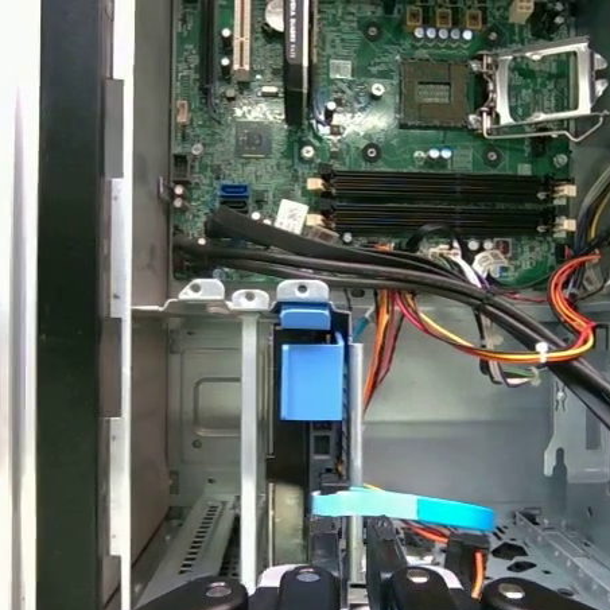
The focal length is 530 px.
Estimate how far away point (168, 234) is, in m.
0.32
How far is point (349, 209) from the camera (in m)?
0.32
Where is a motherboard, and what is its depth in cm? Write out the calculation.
Position in the image: (327, 115)
Endpoints: (173, 131), (569, 144)
Size in the image = sqrt((569 - 173)^2 + (144 - 131)^2) = 396 px
True size: about 24.4 cm
Distance = focal length * true size / size in the image = 530 * 24.4 / 396 = 32.7 cm
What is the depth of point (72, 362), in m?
0.16
